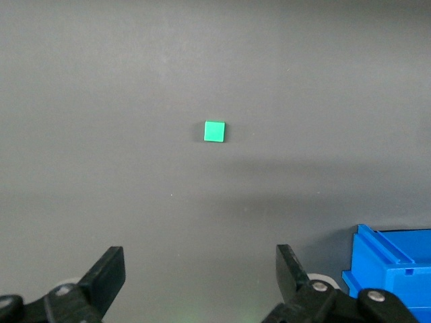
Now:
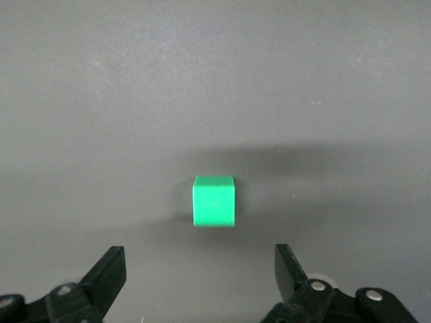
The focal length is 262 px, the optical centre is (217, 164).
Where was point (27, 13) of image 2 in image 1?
[138, 37]
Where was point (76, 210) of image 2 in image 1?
[148, 133]
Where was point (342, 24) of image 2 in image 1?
[281, 54]
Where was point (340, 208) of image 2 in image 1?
[276, 142]
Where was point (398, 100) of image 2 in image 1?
[305, 91]
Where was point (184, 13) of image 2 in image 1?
[209, 43]
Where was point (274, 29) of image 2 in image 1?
[250, 53]
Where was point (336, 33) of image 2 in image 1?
[278, 58]
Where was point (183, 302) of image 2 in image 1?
[196, 185]
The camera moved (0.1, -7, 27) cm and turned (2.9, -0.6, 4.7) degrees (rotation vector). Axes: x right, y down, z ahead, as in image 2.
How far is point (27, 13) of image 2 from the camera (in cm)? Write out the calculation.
Same point in image 1: (138, 37)
Lens distortion: small
Without the rotation = (138, 37) rotated by (-2.9, 0.6, -4.7) degrees = (133, 60)
Parallax in x = 133 - 27 = 106 px
Pixels from centre = 133 - 217 = -84 px
Depth = (focal length * move right - pixels from centre * move ahead) / parallax = (262 * 0.1 - (-84) * 27) / 106 = (26.2 - (-2268)) / 106 = 2294.2 / 106 = 21.6 cm
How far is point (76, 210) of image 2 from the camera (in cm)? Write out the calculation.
Same point in image 1: (148, 133)
Lens distortion: small
Without the rotation = (148, 133) rotated by (-2.9, 0.6, -4.7) degrees = (149, 152)
Parallax in x = 149 - 76 = 73 px
Pixels from centre = 149 - 217 = -68 px
Depth = (focal length * move right - pixels from centre * move ahead) / parallax = (262 * 0.1 - (-68) * 27) / 73 = (26.2 - (-1836)) / 73 = 1862.2 / 73 = 25.5 cm
